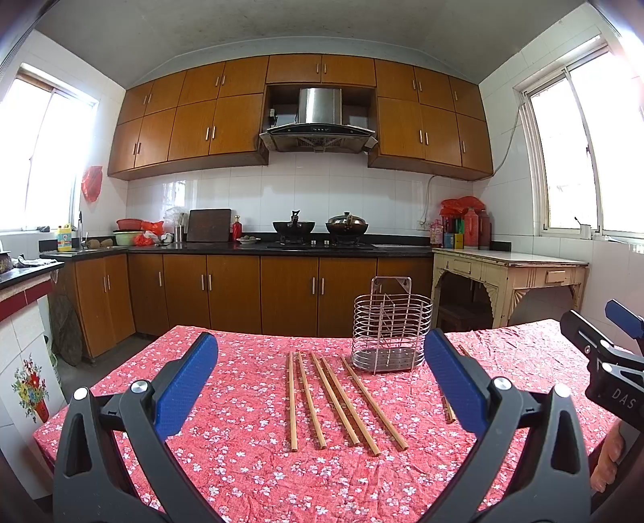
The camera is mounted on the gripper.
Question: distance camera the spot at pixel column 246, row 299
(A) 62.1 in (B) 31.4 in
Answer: A

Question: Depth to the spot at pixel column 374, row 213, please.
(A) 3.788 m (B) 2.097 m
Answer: B

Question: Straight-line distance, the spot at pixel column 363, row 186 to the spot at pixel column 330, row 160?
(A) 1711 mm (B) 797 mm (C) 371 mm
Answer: C

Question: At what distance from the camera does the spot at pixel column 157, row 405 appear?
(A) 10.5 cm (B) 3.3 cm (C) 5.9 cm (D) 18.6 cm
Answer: C

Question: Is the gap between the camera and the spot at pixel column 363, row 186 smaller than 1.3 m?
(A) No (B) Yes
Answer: A

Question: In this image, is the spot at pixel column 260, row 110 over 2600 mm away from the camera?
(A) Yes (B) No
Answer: B

